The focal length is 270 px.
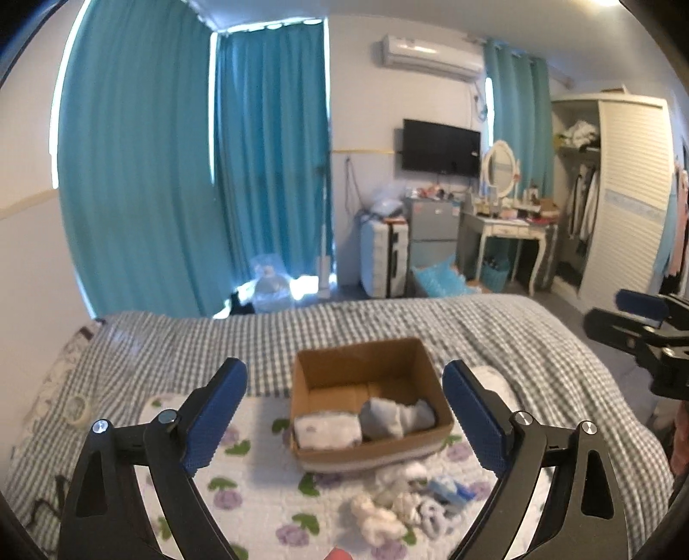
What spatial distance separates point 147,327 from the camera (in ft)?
2.09

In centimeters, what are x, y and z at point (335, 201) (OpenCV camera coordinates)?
(-4.9, -71.5, 208.4)

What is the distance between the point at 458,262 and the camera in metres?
2.20

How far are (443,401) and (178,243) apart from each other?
1527 millimetres

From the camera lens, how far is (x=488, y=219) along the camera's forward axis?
182.3 centimetres

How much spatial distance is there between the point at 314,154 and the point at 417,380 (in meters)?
2.00

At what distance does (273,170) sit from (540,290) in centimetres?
270.5

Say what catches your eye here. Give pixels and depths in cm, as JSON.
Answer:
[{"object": "white pack", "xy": [327, 431], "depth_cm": 30.2}, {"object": "gray cloth", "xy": [396, 416], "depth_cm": 37.7}, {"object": "bed", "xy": [495, 328], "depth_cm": 60.5}, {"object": "flower mat", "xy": [259, 496], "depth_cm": 30.1}, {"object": "open box", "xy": [370, 371], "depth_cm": 47.9}]

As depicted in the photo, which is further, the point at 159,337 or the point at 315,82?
the point at 315,82

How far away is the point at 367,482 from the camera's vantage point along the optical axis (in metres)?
0.33

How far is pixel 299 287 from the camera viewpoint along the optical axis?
2.29 m

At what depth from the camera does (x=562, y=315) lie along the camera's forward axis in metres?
1.72

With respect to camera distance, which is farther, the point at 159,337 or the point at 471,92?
the point at 471,92

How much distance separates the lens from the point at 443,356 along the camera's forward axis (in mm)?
543

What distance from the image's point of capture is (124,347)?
1.800 feet

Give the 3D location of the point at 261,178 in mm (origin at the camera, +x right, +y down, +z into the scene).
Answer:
(-659, -915, 1997)

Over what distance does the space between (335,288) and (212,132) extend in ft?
5.64

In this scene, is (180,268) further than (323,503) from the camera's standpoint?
Yes
